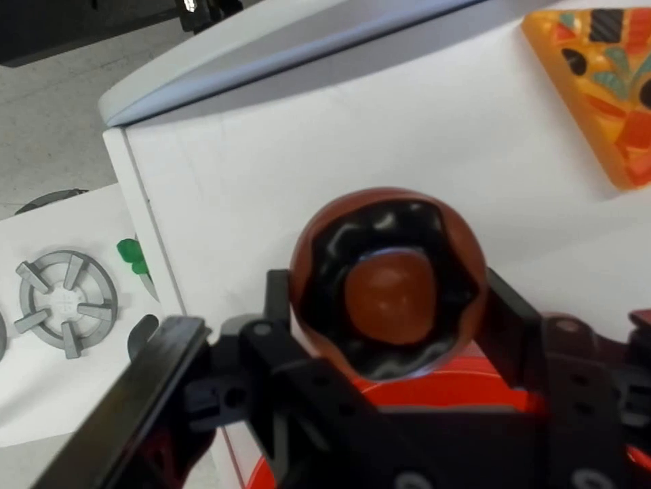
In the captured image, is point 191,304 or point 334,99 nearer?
point 334,99

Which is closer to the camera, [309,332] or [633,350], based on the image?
[633,350]

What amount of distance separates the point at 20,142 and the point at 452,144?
1.148 meters

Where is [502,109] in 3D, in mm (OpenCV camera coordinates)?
(66, -50, 190)

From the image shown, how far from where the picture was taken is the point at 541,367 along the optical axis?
0.368 feet

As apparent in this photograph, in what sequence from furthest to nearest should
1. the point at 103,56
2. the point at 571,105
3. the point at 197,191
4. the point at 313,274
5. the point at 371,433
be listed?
the point at 103,56 → the point at 197,191 → the point at 571,105 → the point at 313,274 → the point at 371,433

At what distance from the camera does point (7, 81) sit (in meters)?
1.042

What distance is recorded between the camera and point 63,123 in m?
1.047

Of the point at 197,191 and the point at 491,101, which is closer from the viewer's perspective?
the point at 491,101

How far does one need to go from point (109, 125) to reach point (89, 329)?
50.3 cm

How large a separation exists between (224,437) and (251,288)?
74mm

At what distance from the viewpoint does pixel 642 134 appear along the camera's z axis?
17.3 cm

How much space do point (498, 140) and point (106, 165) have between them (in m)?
1.027

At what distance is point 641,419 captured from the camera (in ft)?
0.395

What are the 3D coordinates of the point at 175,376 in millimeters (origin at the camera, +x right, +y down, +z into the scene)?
(-31, 27, 101)

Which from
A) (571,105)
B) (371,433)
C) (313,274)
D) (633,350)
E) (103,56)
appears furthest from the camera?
(103,56)

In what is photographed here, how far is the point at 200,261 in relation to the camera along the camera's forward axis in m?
0.216

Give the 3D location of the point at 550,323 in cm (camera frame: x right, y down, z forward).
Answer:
(5.7, 2.0, 13.0)

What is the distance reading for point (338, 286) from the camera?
14.4 centimetres

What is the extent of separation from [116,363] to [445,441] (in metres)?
0.642

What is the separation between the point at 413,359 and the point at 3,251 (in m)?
0.654

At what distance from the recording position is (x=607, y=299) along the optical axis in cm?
19.8

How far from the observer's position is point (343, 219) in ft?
0.475
